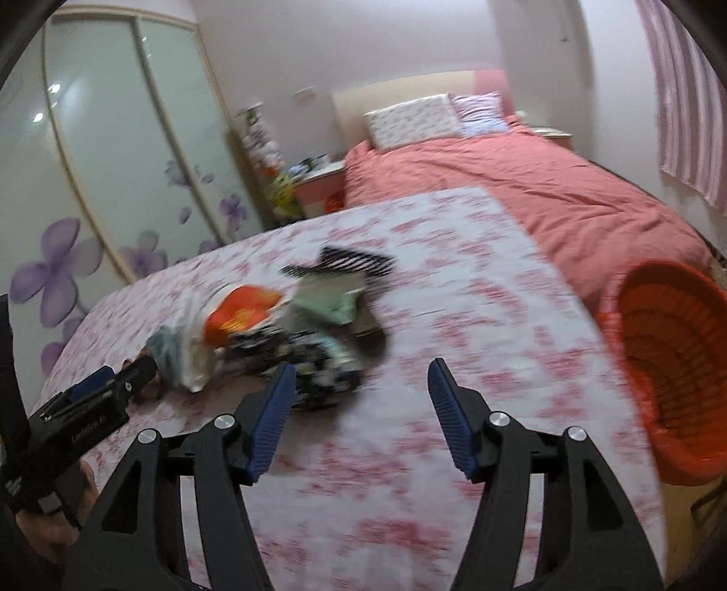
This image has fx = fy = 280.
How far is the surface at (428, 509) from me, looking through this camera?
122 millimetres
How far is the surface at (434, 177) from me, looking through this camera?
1216 millimetres
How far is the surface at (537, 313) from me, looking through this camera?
202 millimetres
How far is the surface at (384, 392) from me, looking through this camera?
192 millimetres
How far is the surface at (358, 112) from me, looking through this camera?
1810 millimetres
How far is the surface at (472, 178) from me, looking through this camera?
1121 millimetres
